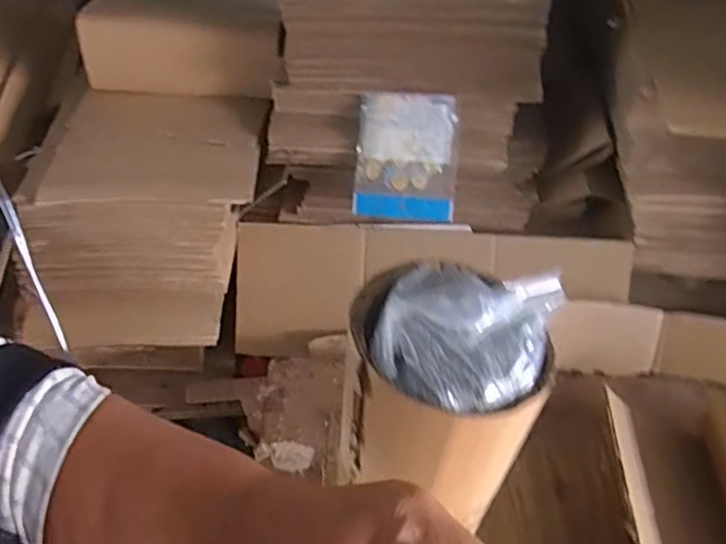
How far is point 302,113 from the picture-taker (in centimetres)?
85.4

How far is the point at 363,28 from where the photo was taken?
78.5 centimetres

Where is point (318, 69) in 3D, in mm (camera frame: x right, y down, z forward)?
(-60, -269, 820)

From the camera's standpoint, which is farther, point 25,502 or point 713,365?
point 713,365

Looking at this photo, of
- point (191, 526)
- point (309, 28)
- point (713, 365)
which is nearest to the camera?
point (191, 526)

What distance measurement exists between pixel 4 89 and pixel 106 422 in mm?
864

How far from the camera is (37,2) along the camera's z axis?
41.93 inches

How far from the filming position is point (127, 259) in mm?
851

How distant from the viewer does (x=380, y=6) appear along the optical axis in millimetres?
767

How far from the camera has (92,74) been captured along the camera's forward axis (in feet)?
2.908

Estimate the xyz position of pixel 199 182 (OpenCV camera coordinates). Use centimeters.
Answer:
(-21.3, -11.6, 80.4)

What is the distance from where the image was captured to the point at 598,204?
2.933ft

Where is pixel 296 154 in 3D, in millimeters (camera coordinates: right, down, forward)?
(-94, -167, 881)

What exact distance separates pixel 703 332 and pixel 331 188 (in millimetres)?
568

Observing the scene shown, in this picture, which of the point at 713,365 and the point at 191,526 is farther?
the point at 713,365

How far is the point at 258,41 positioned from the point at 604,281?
0.611 meters

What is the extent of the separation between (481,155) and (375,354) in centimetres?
56.8

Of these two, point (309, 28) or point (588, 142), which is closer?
point (309, 28)

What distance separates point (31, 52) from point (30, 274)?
1.419ft

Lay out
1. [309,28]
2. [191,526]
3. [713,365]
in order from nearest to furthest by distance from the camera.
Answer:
[191,526]
[309,28]
[713,365]

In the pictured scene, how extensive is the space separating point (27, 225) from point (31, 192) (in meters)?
0.044

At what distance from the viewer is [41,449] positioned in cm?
27.3

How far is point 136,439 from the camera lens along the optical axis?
28.5 cm
